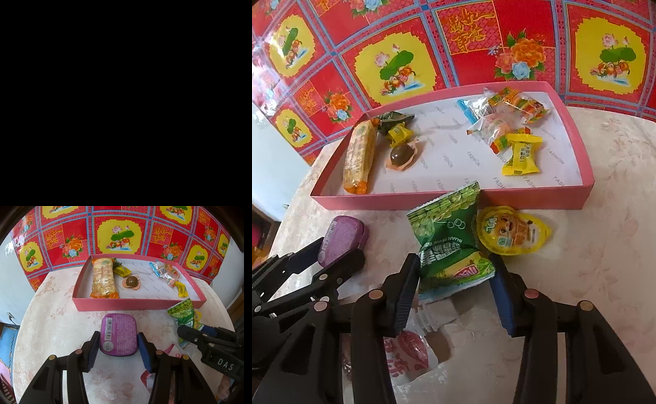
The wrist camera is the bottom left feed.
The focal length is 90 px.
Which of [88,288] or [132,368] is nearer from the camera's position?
[132,368]

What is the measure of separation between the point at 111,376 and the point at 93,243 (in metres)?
0.282

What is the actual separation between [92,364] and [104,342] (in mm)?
32

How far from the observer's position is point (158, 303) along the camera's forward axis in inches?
5.47

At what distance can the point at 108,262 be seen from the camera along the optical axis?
0.171m

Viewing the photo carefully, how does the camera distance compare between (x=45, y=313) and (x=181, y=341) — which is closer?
(x=181, y=341)

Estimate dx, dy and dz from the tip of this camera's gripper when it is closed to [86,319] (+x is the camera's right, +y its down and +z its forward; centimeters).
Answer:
(-4.9, -1.9, 1.0)

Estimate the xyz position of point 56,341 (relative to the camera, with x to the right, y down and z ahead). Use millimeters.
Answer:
(-94, 48, 115)

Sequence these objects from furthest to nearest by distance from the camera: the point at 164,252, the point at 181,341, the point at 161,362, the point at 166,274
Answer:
the point at 164,252, the point at 166,274, the point at 181,341, the point at 161,362

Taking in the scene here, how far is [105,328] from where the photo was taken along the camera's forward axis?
0.114m

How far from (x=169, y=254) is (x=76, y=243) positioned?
274mm

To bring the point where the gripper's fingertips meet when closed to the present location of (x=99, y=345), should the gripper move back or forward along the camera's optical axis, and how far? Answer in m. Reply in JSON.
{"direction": "back", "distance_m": 0.027}

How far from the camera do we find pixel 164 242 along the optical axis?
191 mm

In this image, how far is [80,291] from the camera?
157 millimetres

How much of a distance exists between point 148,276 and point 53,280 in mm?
250

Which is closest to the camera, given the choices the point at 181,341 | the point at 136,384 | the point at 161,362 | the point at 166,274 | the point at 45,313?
the point at 161,362

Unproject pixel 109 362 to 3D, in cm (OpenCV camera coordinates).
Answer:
(-1.0, 6.7, 10.6)

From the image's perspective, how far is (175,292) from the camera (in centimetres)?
19.2

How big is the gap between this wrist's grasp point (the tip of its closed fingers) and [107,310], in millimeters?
43

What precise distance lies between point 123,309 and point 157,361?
98 mm

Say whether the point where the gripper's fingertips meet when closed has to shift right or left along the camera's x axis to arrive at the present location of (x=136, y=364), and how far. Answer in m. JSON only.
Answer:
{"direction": "right", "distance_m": 0.024}

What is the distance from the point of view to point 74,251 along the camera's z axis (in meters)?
0.200

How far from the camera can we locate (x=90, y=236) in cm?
17.6

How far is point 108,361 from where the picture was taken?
10.6cm

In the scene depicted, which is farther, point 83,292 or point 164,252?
point 164,252

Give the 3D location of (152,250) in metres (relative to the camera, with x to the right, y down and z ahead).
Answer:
(0.100, -0.172, 0.219)

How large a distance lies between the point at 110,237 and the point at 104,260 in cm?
8.2
